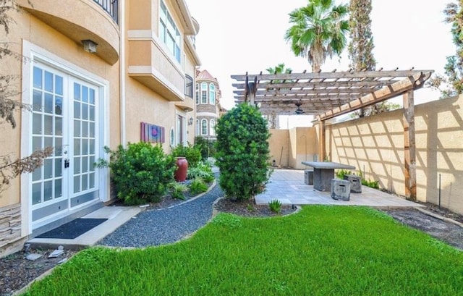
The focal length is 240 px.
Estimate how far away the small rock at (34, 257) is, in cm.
354.3
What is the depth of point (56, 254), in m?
3.600
